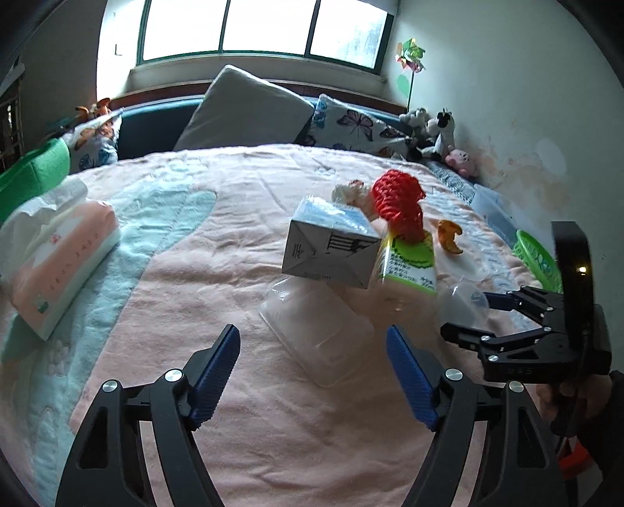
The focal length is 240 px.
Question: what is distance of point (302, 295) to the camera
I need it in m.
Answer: It's roughly 0.202 m from the lens.

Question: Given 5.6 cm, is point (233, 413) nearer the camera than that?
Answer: No

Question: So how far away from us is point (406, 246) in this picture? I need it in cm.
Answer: 20.4 cm, roughly.

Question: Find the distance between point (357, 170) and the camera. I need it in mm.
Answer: 435 mm from the camera.

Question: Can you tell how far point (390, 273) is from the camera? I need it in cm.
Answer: Around 17.5 cm.

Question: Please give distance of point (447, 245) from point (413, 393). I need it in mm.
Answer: I get 254 mm.

